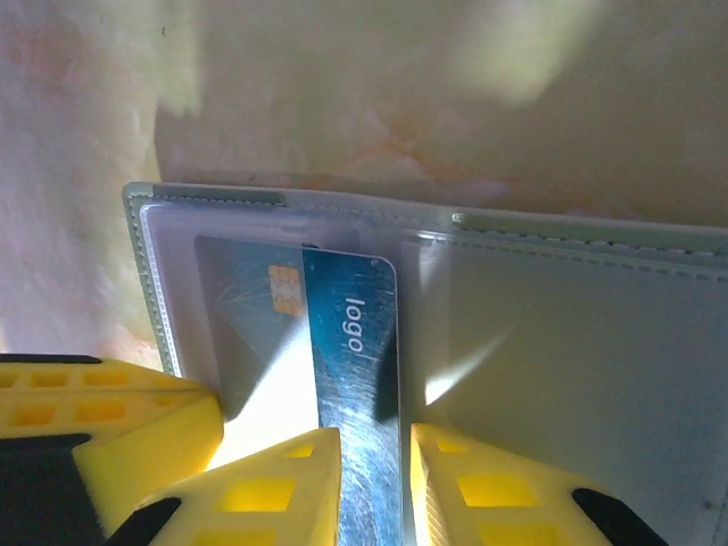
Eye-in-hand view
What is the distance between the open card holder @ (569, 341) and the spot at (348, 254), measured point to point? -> About 4.0 centimeters
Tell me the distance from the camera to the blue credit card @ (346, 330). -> About 8.8 centimeters
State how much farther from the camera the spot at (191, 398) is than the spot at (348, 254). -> About 3.3 centimeters
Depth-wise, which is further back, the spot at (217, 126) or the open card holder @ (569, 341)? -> The spot at (217, 126)
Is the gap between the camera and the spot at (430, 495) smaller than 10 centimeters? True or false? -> True
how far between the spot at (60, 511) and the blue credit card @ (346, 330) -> About 6.5 centimeters
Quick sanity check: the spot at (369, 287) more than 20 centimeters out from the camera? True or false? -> False
